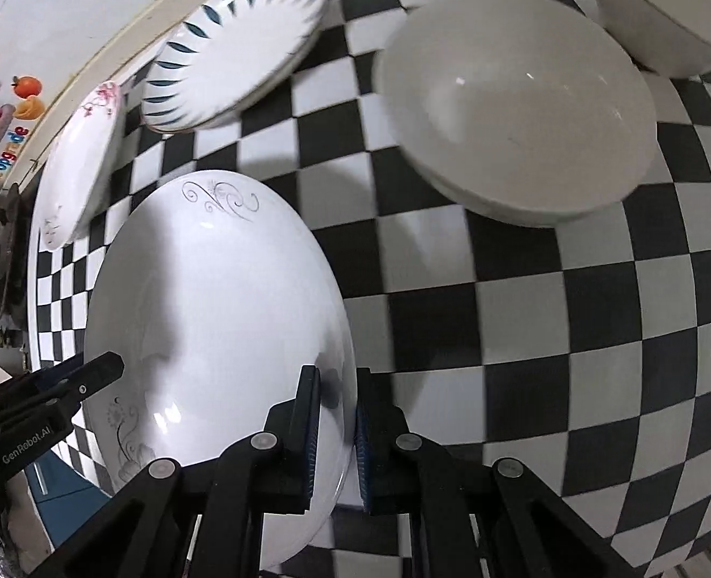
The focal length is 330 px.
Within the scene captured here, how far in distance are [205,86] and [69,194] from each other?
0.844ft

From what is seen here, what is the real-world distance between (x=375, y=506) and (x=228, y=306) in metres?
0.121

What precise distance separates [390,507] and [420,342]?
0.095 m

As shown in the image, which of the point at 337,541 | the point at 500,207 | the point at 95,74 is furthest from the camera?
the point at 95,74

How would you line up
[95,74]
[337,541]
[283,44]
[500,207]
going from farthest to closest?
1. [95,74]
2. [283,44]
3. [337,541]
4. [500,207]

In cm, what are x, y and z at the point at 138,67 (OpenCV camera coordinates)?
(-25.3, -26.9, 26.5)

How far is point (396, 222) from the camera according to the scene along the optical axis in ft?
0.525

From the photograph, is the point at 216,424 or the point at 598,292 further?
the point at 216,424

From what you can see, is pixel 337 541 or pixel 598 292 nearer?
pixel 598 292

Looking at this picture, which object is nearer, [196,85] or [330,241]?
[330,241]

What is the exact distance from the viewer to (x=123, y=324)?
17.6 centimetres

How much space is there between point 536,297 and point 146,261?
0.211 metres

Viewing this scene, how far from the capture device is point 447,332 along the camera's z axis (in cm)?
14.9

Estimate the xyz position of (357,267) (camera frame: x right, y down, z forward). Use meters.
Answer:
(0.001, -0.010, 0.165)

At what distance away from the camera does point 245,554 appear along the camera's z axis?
0.136 ft

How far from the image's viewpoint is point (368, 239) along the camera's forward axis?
164mm

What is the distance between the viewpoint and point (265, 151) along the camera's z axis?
18.9cm

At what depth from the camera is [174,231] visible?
0.159m

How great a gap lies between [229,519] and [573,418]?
15.1 centimetres

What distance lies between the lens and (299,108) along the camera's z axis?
184 mm

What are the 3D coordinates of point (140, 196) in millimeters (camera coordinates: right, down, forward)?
(-181, -80, 230)

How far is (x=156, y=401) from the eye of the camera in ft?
0.569

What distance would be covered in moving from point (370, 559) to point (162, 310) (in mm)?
197
